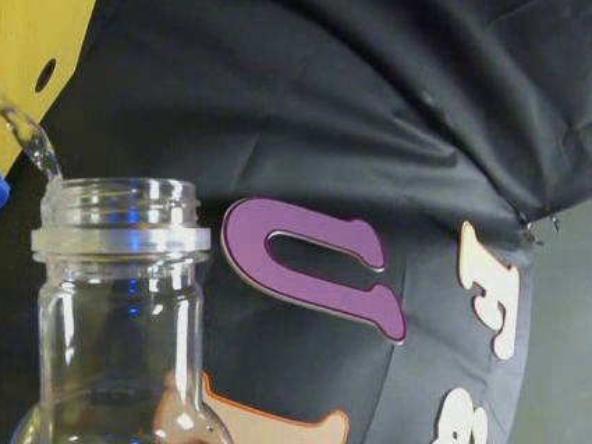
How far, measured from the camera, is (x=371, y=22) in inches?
34.92

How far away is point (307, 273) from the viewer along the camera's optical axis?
0.740 metres

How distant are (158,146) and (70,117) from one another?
0.154 m

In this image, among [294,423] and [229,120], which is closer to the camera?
[294,423]

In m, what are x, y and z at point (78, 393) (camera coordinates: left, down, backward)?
(0.043, 0.040, -0.078)

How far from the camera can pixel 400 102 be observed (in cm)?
101.1

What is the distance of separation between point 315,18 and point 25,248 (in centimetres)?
76.9

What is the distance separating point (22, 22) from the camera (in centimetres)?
35.0

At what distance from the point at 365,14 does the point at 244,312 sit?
738 millimetres

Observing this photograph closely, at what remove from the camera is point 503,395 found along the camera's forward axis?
100.6cm

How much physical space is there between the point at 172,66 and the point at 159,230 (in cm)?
79.6

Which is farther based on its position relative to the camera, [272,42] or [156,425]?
[272,42]

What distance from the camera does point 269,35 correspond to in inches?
33.70

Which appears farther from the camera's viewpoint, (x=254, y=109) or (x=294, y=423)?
(x=254, y=109)

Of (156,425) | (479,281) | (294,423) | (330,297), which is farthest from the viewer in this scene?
(479,281)

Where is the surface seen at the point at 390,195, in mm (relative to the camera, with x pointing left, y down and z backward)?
(-210, -68, -966)

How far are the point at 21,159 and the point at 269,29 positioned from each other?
0.570 m

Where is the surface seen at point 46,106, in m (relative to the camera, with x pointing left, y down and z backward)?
(0.367, -0.221, -0.600)

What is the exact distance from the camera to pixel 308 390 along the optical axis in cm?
64.8

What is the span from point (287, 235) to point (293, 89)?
0.357 metres

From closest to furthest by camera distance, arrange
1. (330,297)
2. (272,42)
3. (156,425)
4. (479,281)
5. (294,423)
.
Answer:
(156,425) → (294,423) → (330,297) → (272,42) → (479,281)

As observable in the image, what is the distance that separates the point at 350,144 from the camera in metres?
0.935

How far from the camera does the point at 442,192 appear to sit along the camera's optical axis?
1076 millimetres
